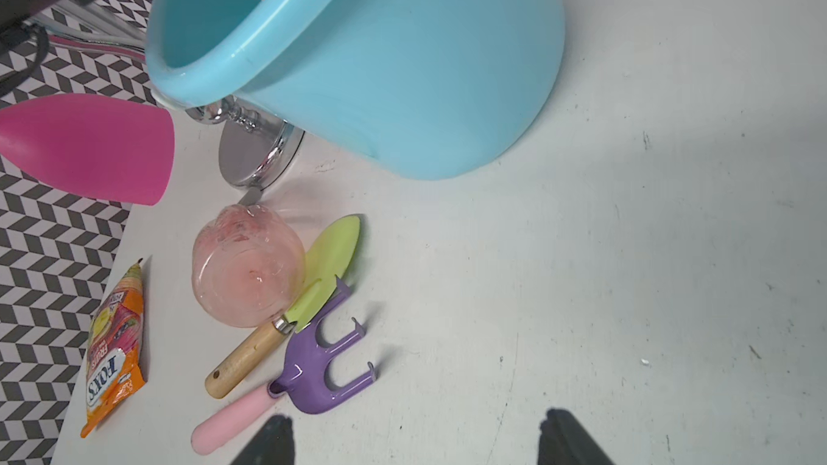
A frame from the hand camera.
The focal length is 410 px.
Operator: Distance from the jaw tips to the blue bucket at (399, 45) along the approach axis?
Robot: Close to 4.5 in.
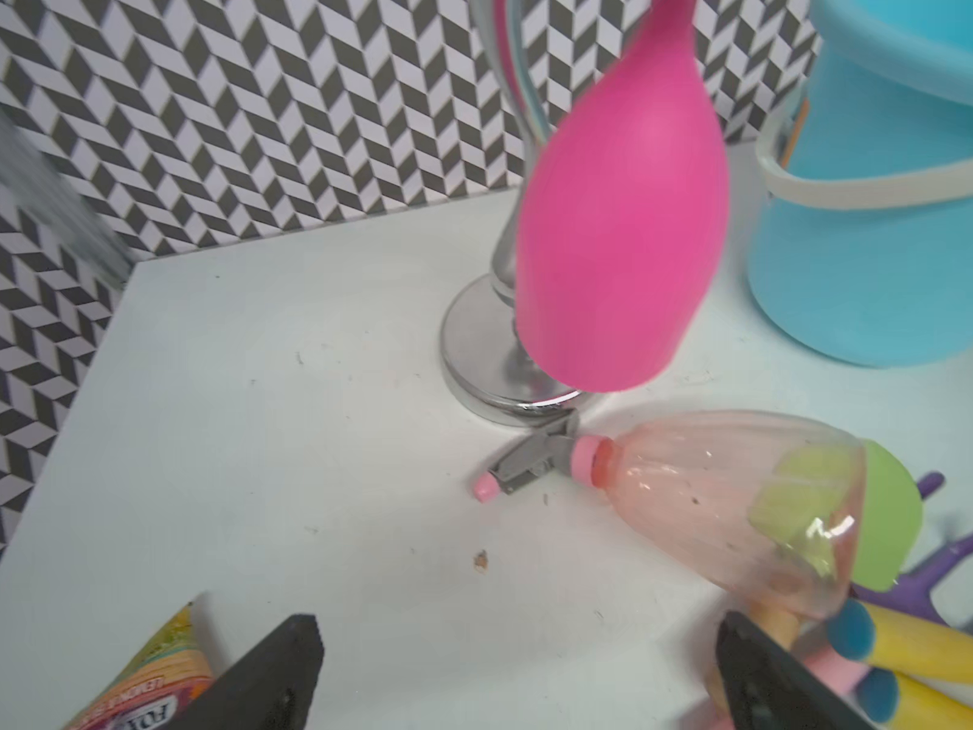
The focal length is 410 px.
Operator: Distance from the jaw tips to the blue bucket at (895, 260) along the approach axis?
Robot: Close to 6.8 in.
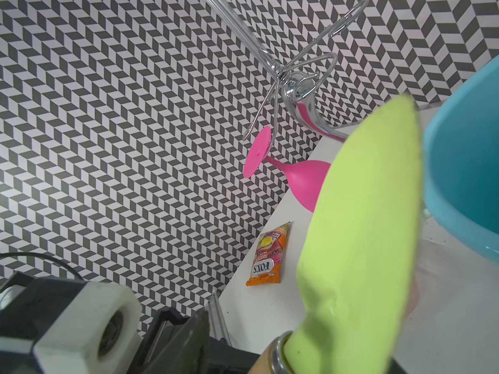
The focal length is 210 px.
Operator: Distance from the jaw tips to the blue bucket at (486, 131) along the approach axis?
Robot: Close to 5.7 in.
